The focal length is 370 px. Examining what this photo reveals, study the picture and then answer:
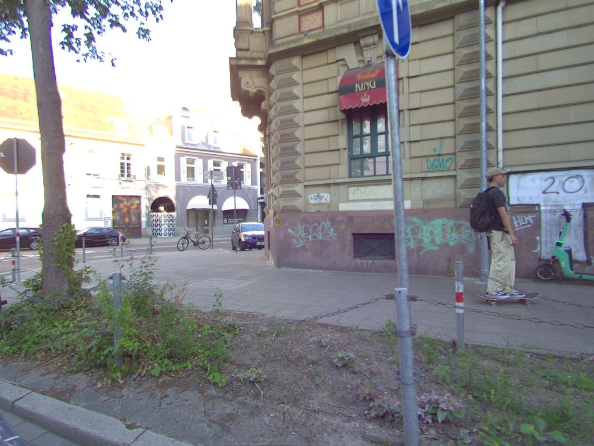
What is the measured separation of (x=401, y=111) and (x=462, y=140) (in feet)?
18.7

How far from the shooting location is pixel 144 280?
318 inches

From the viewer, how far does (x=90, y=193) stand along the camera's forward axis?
29.3 metres

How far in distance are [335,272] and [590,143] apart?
4.96m

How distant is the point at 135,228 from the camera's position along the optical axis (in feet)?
105

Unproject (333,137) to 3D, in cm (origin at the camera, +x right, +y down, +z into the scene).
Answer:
(81, -186, 837)

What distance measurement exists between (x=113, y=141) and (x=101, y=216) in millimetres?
6149

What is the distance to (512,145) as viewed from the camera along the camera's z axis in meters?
7.01

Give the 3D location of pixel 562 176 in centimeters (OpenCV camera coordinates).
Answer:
(458, -78, 669)

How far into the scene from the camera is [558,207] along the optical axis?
263 inches

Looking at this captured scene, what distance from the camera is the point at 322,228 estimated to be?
8383mm

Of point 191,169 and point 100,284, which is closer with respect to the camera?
point 100,284

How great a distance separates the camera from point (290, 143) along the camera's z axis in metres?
8.74

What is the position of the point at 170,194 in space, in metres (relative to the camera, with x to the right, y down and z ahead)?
(-11.89, -2.59, 34.05)

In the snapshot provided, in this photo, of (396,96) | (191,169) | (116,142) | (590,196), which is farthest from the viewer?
(191,169)

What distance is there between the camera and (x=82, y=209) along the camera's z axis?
28.9 m

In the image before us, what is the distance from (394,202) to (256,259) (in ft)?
17.1

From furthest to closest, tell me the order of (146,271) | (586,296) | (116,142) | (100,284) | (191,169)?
(191,169) → (116,142) → (146,271) → (100,284) → (586,296)

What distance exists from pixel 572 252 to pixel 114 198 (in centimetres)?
3182

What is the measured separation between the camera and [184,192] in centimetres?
3497

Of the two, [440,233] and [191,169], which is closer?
[440,233]

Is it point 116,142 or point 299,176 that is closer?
point 299,176

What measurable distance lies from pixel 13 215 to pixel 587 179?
105 ft
